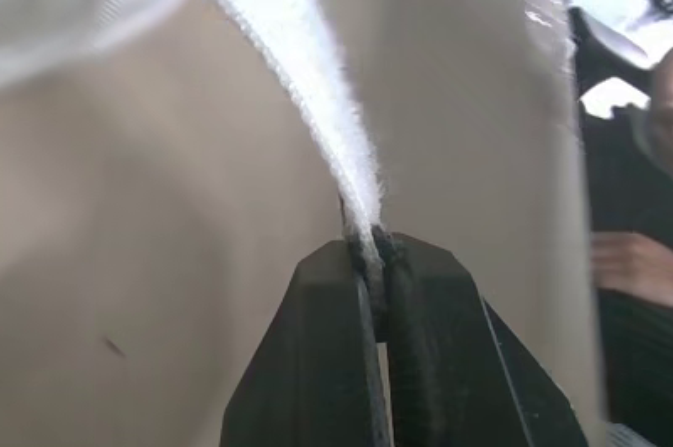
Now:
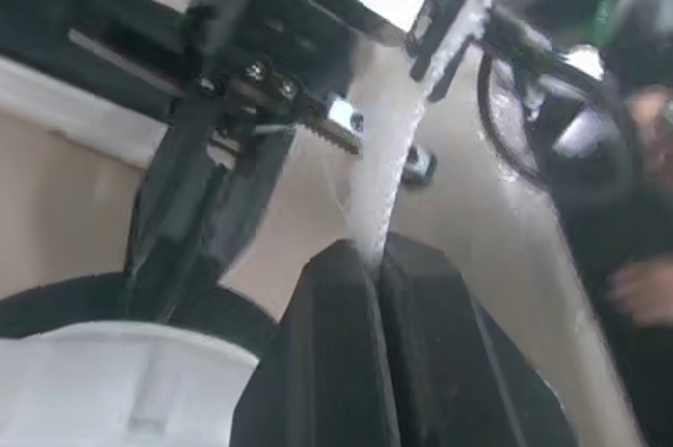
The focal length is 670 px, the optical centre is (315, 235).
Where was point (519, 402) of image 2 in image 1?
on the gripper
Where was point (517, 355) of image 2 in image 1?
on the gripper
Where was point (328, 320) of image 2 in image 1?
on the gripper
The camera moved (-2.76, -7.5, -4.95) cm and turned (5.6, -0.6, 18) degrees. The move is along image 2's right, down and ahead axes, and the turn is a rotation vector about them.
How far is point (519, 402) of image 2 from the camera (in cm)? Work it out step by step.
Same point in image 1: it moves with the camera, so can't triangulate
Depth by eye ≈ 6.2 cm
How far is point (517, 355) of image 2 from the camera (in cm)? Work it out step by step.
Same point in image 1: it moves with the camera, so can't triangulate
Depth by eye ≈ 6.8 cm
